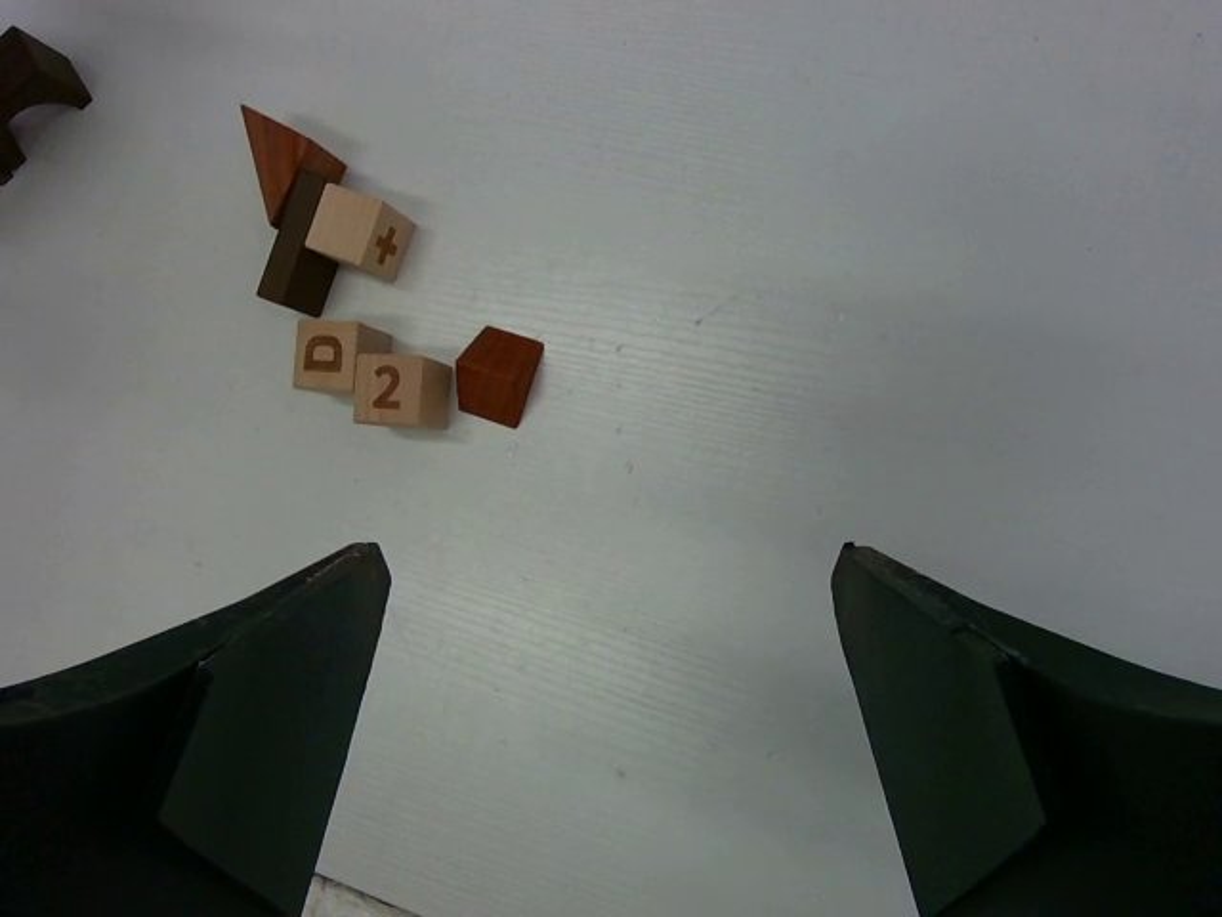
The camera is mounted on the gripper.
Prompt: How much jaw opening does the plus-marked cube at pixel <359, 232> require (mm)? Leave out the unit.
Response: 41

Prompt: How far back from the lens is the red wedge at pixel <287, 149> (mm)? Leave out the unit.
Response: 326

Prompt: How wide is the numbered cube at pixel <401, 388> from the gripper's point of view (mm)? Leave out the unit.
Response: 39

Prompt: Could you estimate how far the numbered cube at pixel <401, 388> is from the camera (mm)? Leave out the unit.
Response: 312

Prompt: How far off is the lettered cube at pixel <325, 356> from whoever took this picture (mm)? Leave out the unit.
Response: 320

